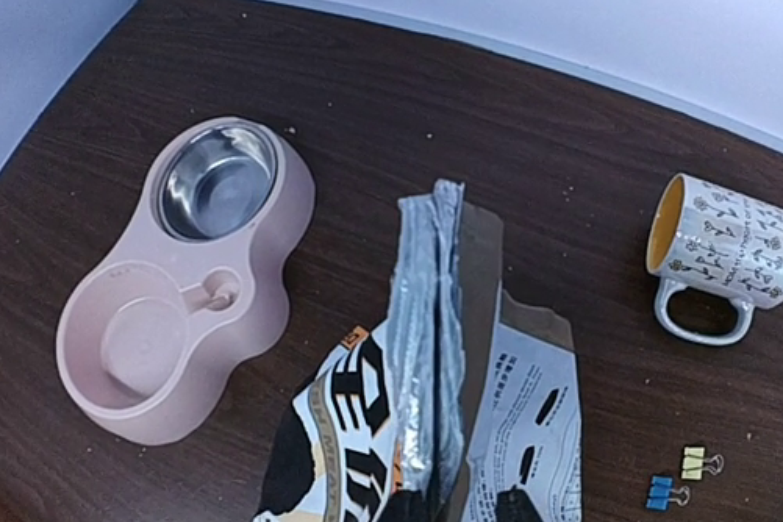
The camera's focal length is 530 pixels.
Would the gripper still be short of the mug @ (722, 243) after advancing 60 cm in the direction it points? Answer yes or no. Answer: No.
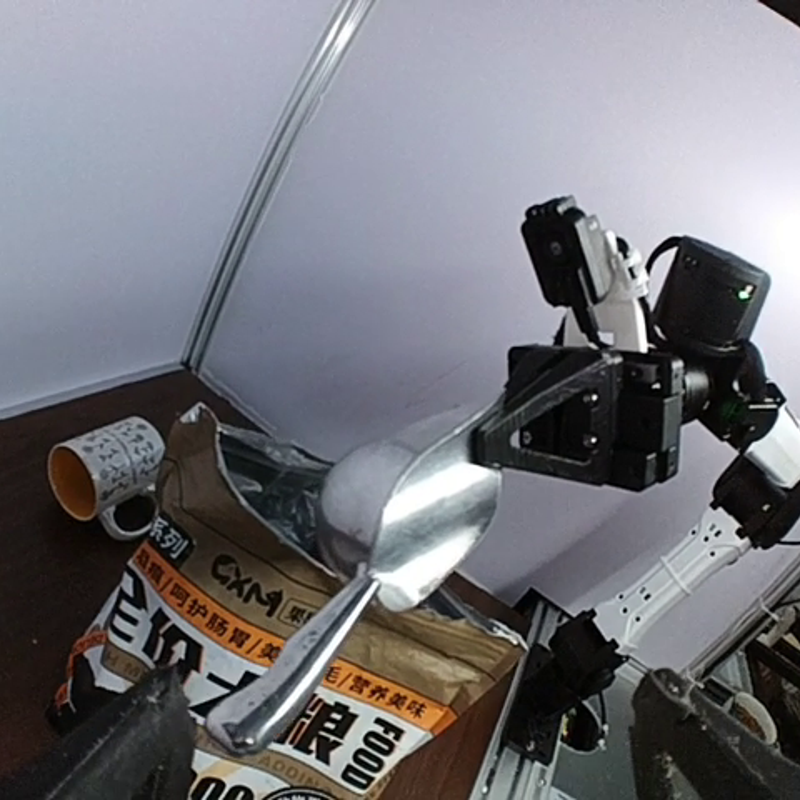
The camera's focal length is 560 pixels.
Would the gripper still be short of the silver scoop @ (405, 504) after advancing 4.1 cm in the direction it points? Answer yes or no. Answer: Yes.
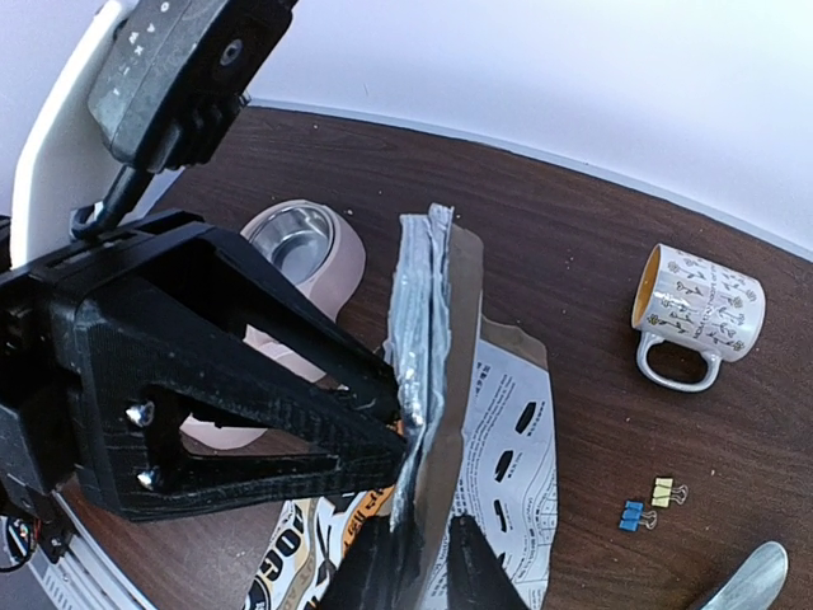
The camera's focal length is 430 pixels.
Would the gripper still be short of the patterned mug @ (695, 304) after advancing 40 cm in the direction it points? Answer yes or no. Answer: No.
